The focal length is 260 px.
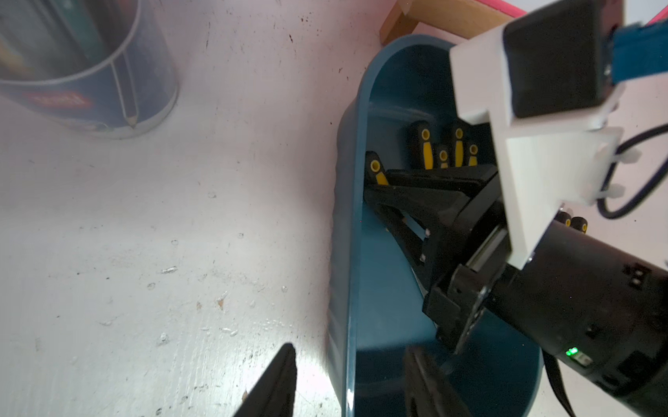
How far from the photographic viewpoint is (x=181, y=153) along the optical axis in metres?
0.163

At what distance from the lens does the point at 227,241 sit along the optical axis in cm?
17.1

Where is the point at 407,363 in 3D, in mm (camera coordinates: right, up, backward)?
(26, -51, -91)

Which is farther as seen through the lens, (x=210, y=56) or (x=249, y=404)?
(x=210, y=56)

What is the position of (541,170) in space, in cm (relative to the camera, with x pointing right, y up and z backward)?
(8.1, 1.4, -9.7)

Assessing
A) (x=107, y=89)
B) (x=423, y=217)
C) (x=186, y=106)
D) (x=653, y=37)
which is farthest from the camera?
(x=186, y=106)

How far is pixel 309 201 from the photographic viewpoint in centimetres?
19.0

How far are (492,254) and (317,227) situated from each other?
113 mm

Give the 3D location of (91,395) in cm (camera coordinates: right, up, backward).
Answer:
(-13.0, -9.4, -14.9)

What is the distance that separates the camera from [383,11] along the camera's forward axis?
8.30 inches

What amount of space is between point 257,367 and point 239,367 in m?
0.011

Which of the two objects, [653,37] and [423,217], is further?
[423,217]

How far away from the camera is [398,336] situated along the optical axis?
21.5 centimetres

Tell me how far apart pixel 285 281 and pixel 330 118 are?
0.376 ft

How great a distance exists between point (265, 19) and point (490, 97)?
0.157m

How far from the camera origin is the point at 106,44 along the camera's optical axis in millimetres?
90

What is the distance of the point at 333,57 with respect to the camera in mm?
196

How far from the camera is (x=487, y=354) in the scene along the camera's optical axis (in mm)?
215

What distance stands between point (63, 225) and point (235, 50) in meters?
0.131

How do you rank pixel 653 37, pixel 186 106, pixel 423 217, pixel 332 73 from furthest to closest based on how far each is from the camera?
pixel 332 73, pixel 186 106, pixel 423 217, pixel 653 37

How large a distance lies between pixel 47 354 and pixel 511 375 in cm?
29.3

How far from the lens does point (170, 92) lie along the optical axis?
149 millimetres

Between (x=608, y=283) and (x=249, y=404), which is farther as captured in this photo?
(x=608, y=283)
